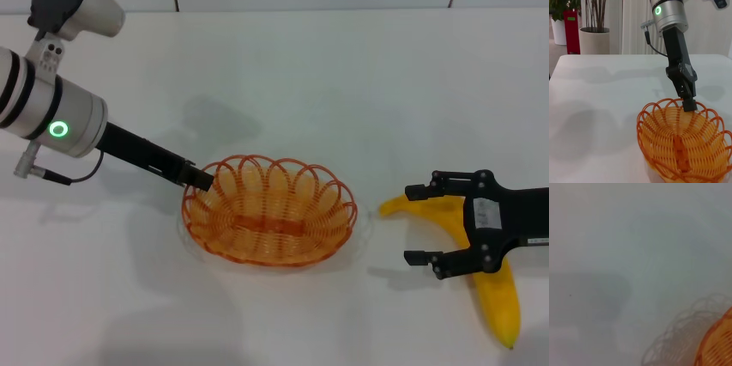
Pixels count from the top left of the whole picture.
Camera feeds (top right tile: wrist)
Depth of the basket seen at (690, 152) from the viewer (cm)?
34.3
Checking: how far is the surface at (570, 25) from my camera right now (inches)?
109.5
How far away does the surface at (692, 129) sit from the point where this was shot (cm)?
37.7
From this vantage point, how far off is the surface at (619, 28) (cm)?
233.9
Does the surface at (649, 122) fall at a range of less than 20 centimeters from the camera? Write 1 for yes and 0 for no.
0
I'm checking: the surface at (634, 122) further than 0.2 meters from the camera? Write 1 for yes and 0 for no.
1
